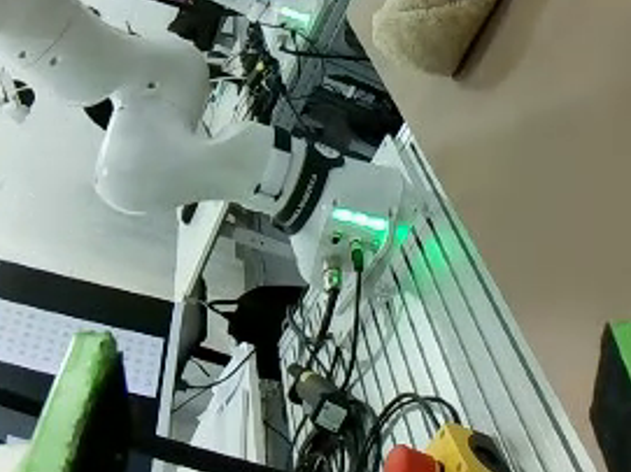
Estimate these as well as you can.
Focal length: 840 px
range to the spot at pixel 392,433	93.4 cm
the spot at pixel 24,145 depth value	466.6 cm
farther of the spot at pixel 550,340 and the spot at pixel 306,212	the spot at pixel 306,212
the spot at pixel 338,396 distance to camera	104.5 cm
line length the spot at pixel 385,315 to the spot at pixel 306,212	17.2 cm
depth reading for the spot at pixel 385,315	106.7 cm
